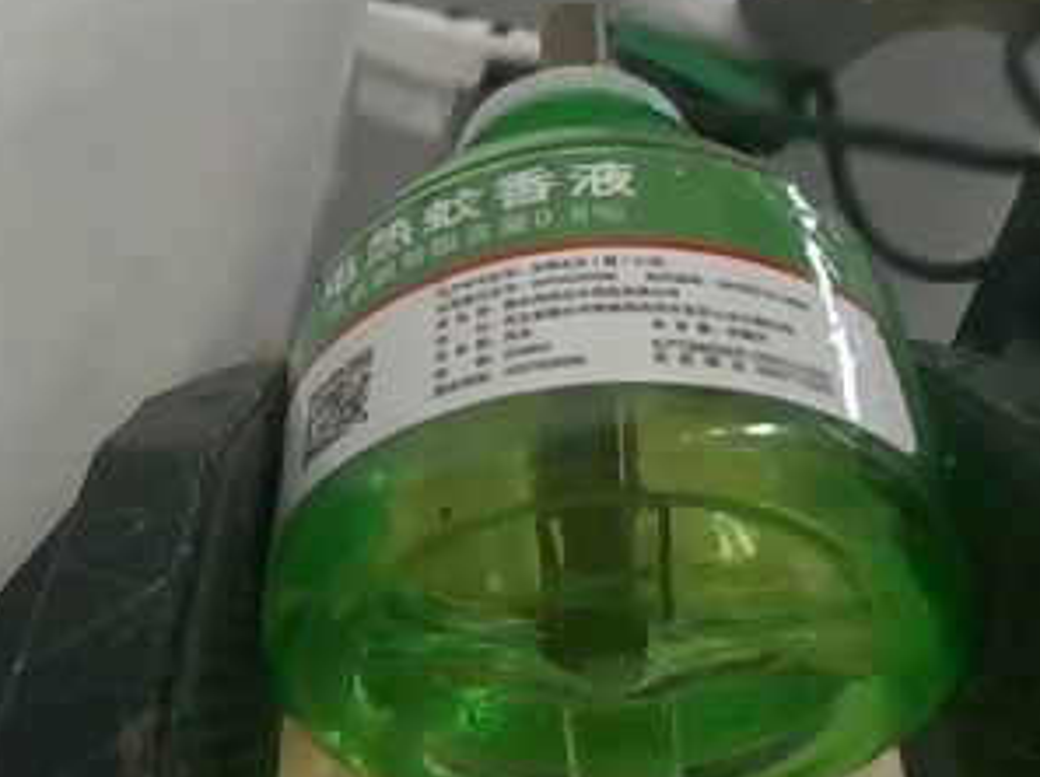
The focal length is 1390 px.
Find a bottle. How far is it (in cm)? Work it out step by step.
Position in the image: (530, 561)
Opposite edges: (288, 446), (936, 446)
Apparent size = 936 - 288 = 648 px
Physical size ≈ 3.7 cm
Depth = focal length * physical size / apparent size = 1390 * 3.7 / 648 = 7.9 cm
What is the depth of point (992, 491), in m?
0.08
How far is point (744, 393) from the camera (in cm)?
7.4
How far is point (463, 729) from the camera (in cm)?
8.5
